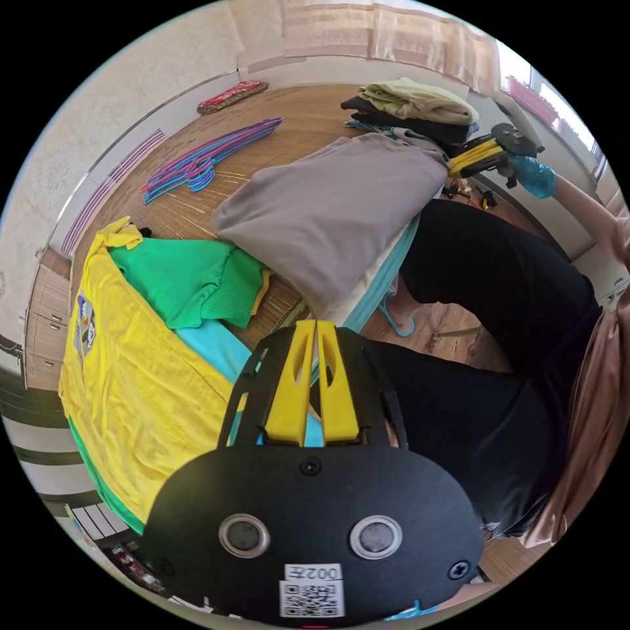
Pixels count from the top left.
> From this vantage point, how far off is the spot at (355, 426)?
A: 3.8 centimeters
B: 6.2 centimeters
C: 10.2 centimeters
B
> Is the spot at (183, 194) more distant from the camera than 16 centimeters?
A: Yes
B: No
A
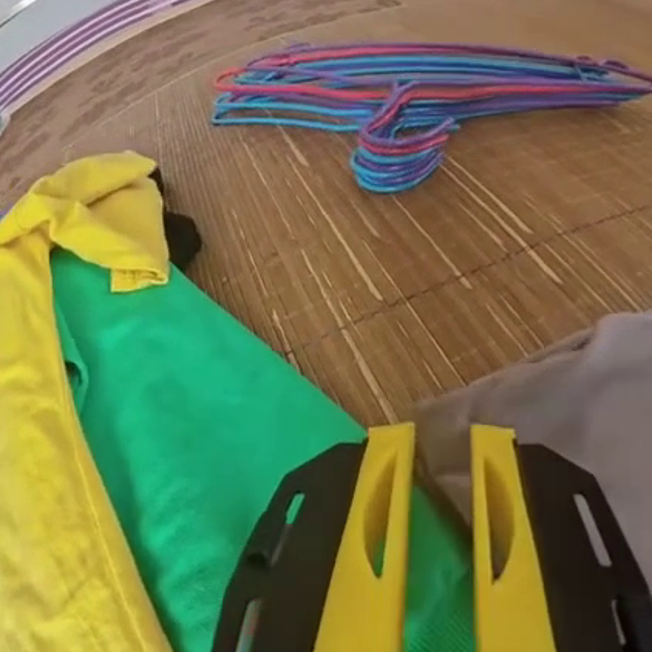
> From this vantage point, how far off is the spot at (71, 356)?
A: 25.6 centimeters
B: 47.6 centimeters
A
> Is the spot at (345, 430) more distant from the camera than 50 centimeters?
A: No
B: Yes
A
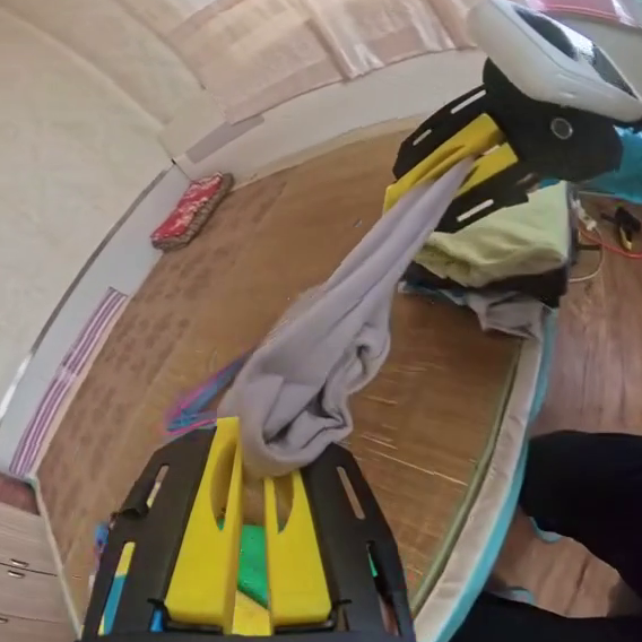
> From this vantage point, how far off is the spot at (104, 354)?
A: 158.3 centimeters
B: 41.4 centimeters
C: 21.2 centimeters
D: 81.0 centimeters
A
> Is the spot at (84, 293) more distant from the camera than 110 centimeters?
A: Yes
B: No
A
